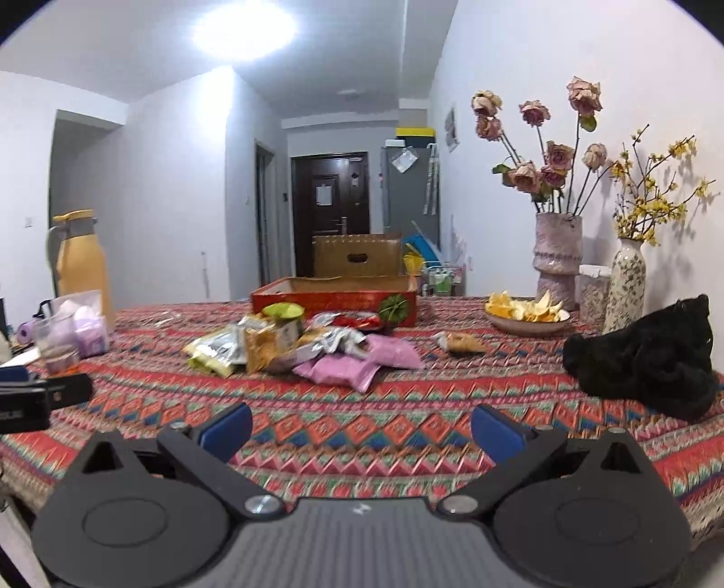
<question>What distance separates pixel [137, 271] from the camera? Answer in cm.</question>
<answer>~289.5 cm</answer>
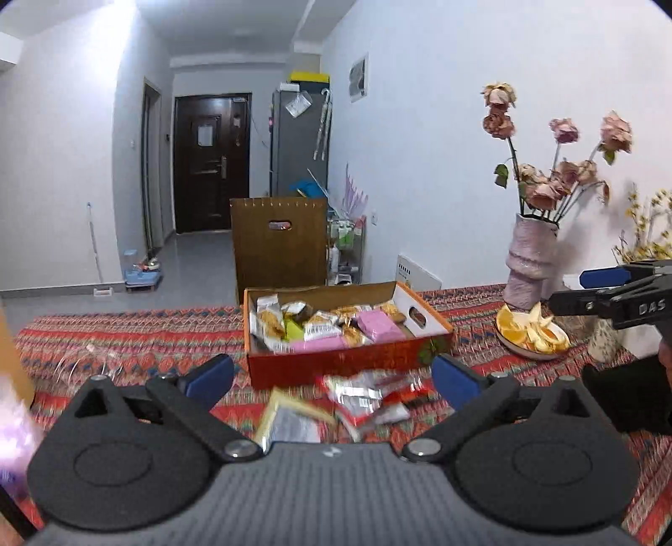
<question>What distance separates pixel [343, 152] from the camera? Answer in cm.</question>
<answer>~248.5 cm</answer>
